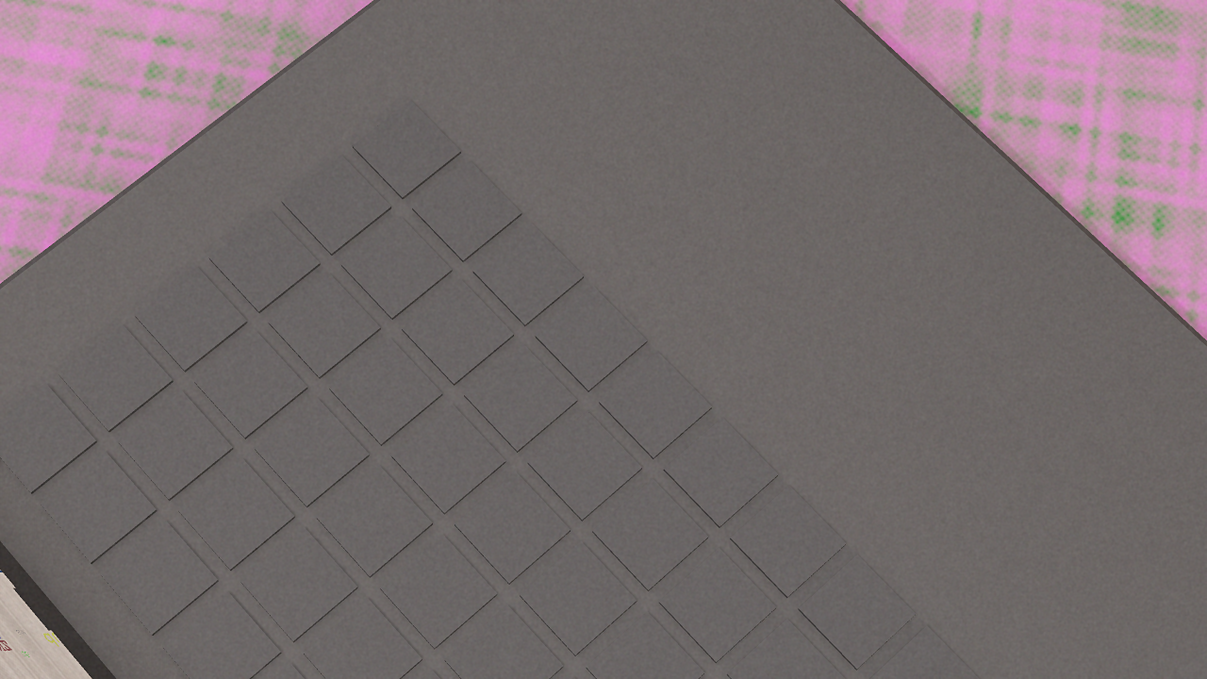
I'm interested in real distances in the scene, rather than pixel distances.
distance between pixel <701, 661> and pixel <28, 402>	142 millimeters
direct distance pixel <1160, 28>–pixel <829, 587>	154 millimeters
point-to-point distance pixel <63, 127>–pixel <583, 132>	112 millimeters
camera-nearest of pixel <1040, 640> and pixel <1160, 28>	pixel <1040, 640>
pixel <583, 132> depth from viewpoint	459 millimeters
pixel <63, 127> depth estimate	470 millimeters
